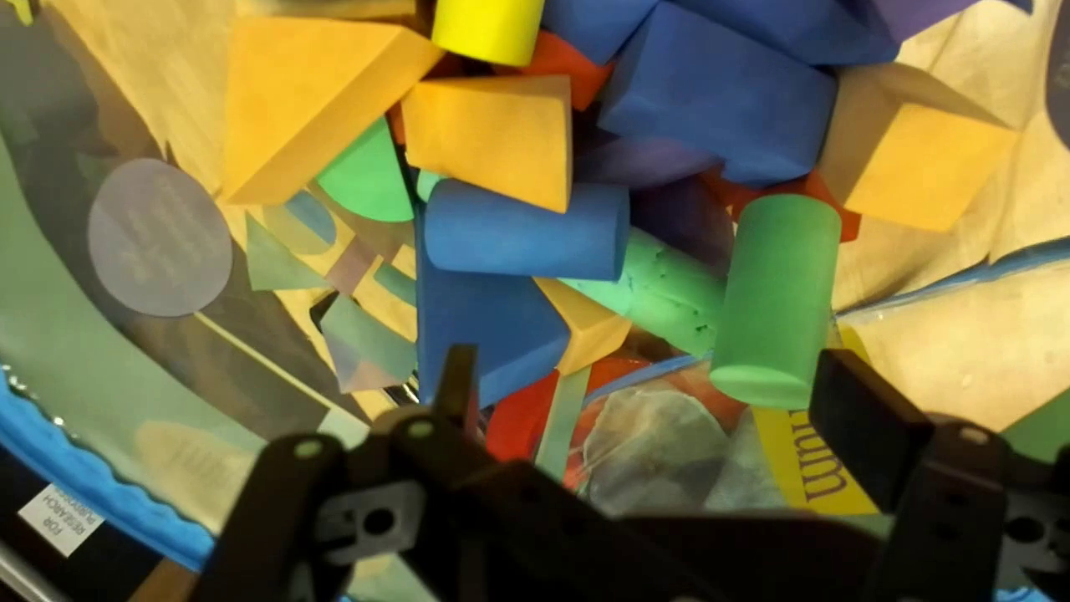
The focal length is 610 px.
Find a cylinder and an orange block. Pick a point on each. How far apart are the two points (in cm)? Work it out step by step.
Cylinder: pixel (778, 295), depth ~ 21.7 cm
Orange block: pixel (558, 59), depth ~ 25.2 cm
Gap across the image ~ 12.4 cm
Depth gap = 25.2 - 21.7 = 3.5 cm
Total distance = sqrt(gap across the image**2 + depth gap**2) = sqrt(12.4**2 + 3.5**2) = 12.9 cm
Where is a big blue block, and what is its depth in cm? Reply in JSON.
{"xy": [830, 32], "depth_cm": 21.6}
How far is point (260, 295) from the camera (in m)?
0.25
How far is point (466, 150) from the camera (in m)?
0.24
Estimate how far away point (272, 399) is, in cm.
23.8
